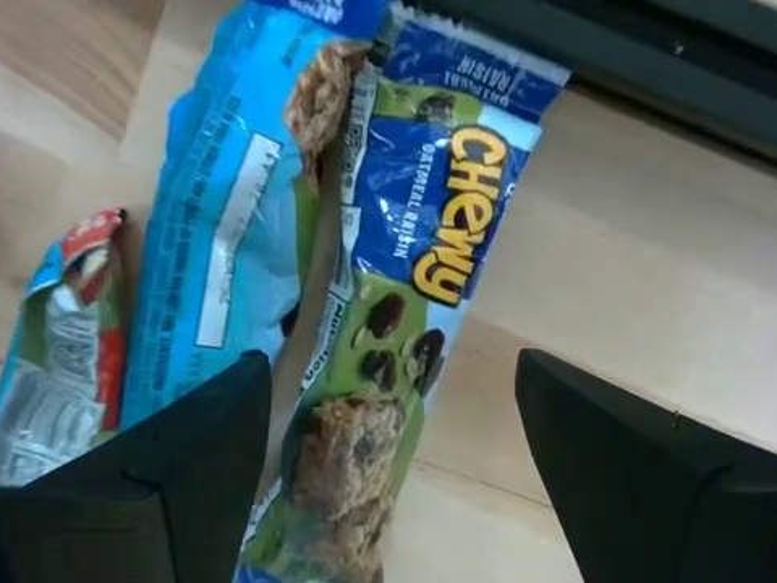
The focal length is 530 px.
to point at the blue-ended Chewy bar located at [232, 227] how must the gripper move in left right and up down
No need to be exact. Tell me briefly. The move is 3 cm left and 3 cm up.
